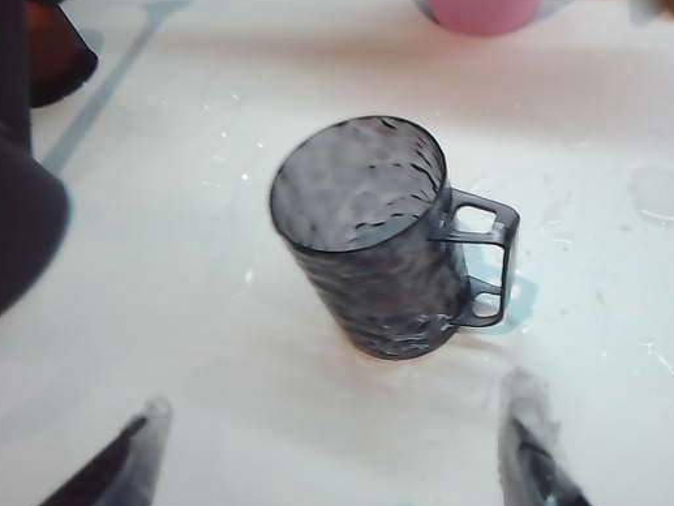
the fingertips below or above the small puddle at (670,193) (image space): below
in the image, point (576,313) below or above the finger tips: above
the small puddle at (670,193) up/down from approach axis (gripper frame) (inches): 3.3 down
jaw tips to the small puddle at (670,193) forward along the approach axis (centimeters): 21.7
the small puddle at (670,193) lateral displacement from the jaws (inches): 6.3 right
